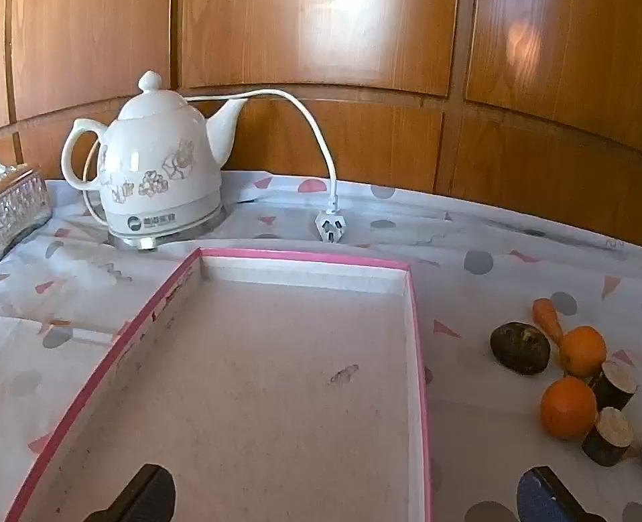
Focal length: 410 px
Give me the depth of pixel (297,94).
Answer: I'd estimate 528 mm.
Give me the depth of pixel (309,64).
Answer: I'd estimate 503 mm.
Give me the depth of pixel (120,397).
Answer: I'd estimate 230 mm.
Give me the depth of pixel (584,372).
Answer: I'd estimate 261 mm.
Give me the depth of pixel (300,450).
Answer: I'd estimate 203 mm.
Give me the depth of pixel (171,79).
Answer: I'd estimate 542 mm.
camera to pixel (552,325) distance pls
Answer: I'd estimate 319 mm.
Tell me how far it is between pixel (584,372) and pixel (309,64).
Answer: I'd say 471 mm.
